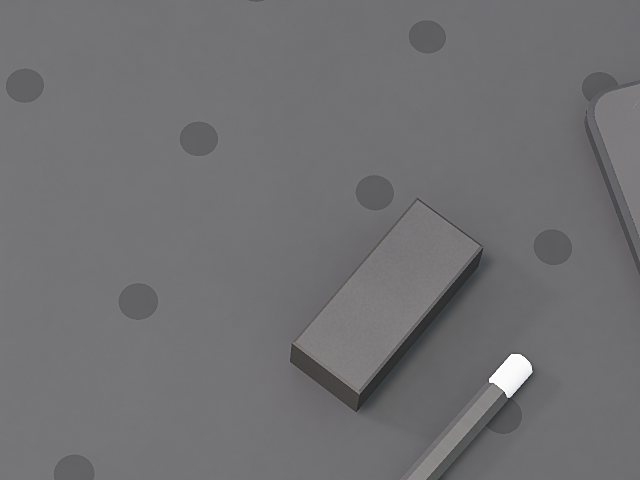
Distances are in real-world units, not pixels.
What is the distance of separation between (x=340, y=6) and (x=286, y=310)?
3.98 inches

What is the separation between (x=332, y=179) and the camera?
732 mm

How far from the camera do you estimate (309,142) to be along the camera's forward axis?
2.415 feet

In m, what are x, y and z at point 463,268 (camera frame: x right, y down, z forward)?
(0.041, 0.008, 0.705)

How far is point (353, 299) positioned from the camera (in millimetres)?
699

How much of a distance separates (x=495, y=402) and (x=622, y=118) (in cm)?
9.8

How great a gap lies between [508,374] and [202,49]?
138 millimetres

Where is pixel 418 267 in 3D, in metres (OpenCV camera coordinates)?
(0.028, 0.008, 0.704)

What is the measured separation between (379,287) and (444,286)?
0.061ft

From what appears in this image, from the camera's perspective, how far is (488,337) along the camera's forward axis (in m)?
0.714

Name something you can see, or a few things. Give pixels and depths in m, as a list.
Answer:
- block [386,304]: 0.699 m

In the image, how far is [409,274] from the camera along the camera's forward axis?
70.3 centimetres

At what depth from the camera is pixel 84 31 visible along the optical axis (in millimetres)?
747

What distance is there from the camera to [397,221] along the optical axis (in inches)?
27.93

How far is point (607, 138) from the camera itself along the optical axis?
732mm

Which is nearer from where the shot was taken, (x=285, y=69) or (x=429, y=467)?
(x=429, y=467)
